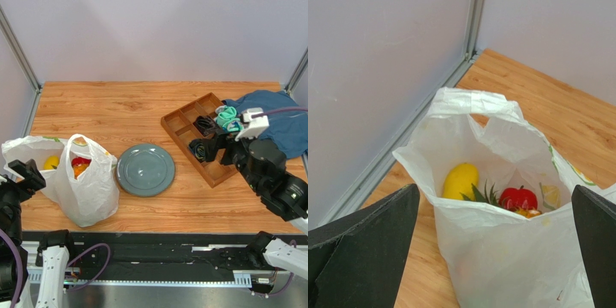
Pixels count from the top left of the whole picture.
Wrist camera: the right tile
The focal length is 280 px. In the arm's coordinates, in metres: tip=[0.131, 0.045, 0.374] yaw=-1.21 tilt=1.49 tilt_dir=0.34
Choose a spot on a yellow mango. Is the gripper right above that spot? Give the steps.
Yellow mango: at (460, 181)
Where the gripper would land: (446, 298)
Gap right in the image ≈ 0.001 m
Gap up in the image ≈ 0.167 m
Image right, in the arm's axes = (cos(yaw), sin(yaw)) = (cos(-1.21), sin(-1.21)) = (0.353, -0.936)
Image up, in the arm's axes = (-sin(yaw), cos(yaw)) = (0.936, 0.353)
Move = gap right × image right + gap up × image up = 0.001 × (0.353, -0.936) + 0.167 × (0.936, 0.353) = (0.157, 0.058) m
Target = tip + move = (0.131, 0.045) + (0.157, 0.058) = (0.288, 0.103) m
Distance to move = √(0.157² + 0.058²) = 0.167 m
Lined up (within 0.02 m)? 0.167 ≥ 0.02, so no
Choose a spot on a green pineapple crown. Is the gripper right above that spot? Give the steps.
Green pineapple crown: at (483, 194)
Where the gripper would land: (446, 298)
Gap right in the image ≈ 0.045 m
Gap up in the image ≈ 0.164 m
Image right, in the arm's axes = (cos(yaw), sin(yaw)) = (cos(-1.21), sin(-1.21)) = (0.353, -0.936)
Image up, in the arm's axes = (-sin(yaw), cos(yaw)) = (0.936, 0.353)
Move = gap right × image right + gap up × image up = 0.045 × (0.353, -0.936) + 0.164 × (0.936, 0.353) = (0.169, 0.016) m
Target = tip + move = (0.131, 0.045) + (0.169, 0.016) = (0.300, 0.061) m
Distance to move = √(0.169² + 0.016²) = 0.170 m
Lined up (within 0.02 m)? 0.170 ≥ 0.02, so no
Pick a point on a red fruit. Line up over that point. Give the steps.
Red fruit: at (519, 198)
Where the gripper would land: (446, 298)
Gap right in the image ≈ 0.106 m
Gap up in the image ≈ 0.153 m
Image right, in the arm's axes = (cos(yaw), sin(yaw)) = (cos(-1.21), sin(-1.21)) = (0.353, -0.936)
Image up, in the arm's axes = (-sin(yaw), cos(yaw)) = (0.936, 0.353)
Move = gap right × image right + gap up × image up = 0.106 × (0.353, -0.936) + 0.153 × (0.936, 0.353) = (0.181, -0.045) m
Target = tip + move = (0.131, 0.045) + (0.181, -0.045) = (0.312, 0.000) m
Distance to move = √(0.181² + (-0.045)²) = 0.187 m
Lined up to begin with (within 0.02 m)? 0.187 ≥ 0.02, so no
